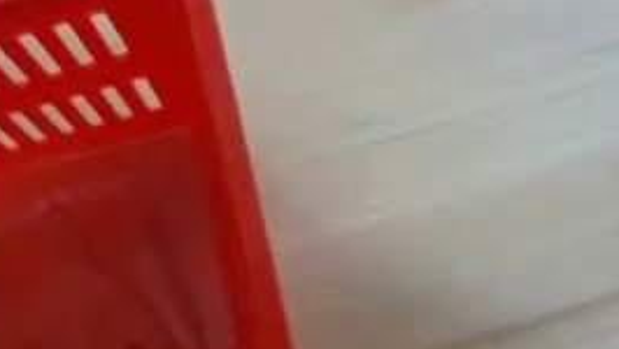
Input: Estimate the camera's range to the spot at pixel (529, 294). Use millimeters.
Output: 170mm.
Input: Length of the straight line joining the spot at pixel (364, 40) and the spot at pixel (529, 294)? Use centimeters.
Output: 6.8cm.
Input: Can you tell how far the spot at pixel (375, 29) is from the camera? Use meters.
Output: 0.181m.
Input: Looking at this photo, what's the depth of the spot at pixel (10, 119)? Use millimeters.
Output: 153mm.
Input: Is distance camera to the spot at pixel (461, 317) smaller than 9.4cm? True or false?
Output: False.
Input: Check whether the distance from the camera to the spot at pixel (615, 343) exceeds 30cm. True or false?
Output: False.
